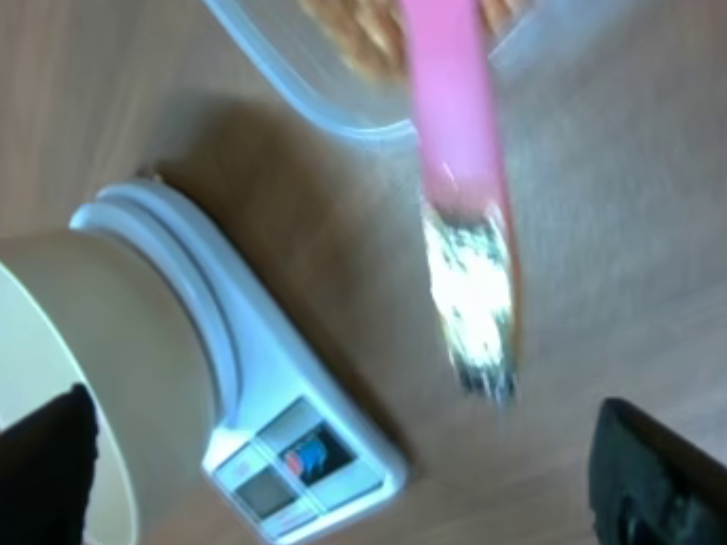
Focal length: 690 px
Left or right of the gripper: the scale at pixel (x=302, y=463)?
=> Horizontally, the scale at pixel (x=302, y=463) is offset from the gripper to the left.
The scale at pixel (x=302, y=463) - up or down from the gripper's centerline in the wrist image?
=> To face the scale at pixel (x=302, y=463) head-on, the arm should shift in its camera frame down.
How far forward, along the gripper's axis, is the scale at pixel (x=302, y=463) from the tips of the jaws?
=> Counting only the direction the gripper points, the scale at pixel (x=302, y=463) is ahead of the jaw tips by 0.184 m.
